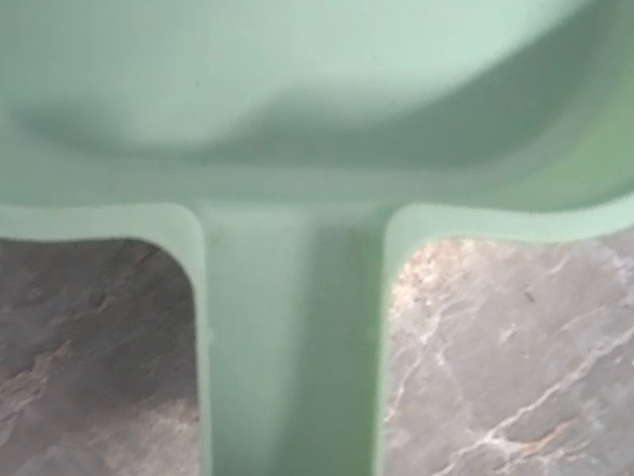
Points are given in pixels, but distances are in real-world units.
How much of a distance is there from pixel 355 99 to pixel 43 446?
94 mm

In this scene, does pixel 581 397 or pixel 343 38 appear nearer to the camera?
pixel 343 38

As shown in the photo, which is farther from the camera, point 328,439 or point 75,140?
point 75,140

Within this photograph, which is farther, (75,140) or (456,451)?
(456,451)

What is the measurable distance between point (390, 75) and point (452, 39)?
0.042 ft

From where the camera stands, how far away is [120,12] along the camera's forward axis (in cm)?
9.5

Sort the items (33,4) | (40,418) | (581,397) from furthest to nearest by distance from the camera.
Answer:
(581,397) → (40,418) → (33,4)

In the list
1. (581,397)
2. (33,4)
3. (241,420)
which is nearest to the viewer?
(241,420)

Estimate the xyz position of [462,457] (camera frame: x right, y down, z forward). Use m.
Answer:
(0.034, 0.048, 0.134)

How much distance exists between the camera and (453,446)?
0.133 meters

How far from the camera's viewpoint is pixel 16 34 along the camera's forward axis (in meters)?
0.092

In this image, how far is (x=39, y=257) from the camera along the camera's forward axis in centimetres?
10.5

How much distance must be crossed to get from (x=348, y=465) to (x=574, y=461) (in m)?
0.092

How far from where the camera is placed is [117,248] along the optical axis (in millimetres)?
107

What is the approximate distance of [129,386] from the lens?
11.5 cm

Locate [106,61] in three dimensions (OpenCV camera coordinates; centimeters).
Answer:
(-3.8, -2.9, 9.6)

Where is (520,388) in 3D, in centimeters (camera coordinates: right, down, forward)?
(4.6, 3.2, 13.2)

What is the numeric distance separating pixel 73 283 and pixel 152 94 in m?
0.039

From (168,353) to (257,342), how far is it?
0.164ft

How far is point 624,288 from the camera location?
0.130 m

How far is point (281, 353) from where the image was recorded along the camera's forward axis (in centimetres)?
7.2

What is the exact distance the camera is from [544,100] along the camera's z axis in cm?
10.7
